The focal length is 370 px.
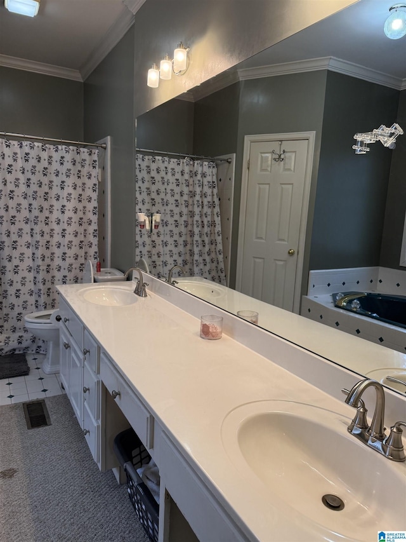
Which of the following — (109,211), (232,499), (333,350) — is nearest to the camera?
(232,499)

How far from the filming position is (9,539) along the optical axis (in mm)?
1496

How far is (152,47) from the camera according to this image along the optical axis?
7.55 ft

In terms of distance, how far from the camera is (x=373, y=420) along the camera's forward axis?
898 millimetres

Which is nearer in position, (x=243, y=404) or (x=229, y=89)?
(x=243, y=404)

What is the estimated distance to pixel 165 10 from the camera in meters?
2.16

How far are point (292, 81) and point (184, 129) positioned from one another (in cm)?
80

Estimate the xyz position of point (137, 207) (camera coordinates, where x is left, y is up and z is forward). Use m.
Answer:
(0.46, 0.44, 2.56)

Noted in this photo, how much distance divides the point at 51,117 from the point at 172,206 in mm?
2427

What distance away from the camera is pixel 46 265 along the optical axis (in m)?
3.27

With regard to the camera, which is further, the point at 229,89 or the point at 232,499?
the point at 229,89

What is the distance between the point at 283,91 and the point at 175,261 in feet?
3.64

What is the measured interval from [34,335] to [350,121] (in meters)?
2.87

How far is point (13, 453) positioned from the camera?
2.01 metres

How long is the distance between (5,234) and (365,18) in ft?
9.72

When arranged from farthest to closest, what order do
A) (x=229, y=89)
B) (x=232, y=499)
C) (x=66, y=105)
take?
(x=66, y=105) > (x=229, y=89) > (x=232, y=499)

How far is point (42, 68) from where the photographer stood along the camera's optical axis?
3629 mm

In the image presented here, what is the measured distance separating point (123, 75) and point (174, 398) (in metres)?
2.58

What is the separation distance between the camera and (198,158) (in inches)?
74.2

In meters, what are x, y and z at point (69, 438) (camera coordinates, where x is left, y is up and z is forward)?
(0.78, -0.98, 2.15)

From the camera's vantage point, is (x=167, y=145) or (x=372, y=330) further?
(x=167, y=145)

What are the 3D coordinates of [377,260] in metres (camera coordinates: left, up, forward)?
(-0.51, 0.03, 1.08)

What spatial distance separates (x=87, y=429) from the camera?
184 centimetres
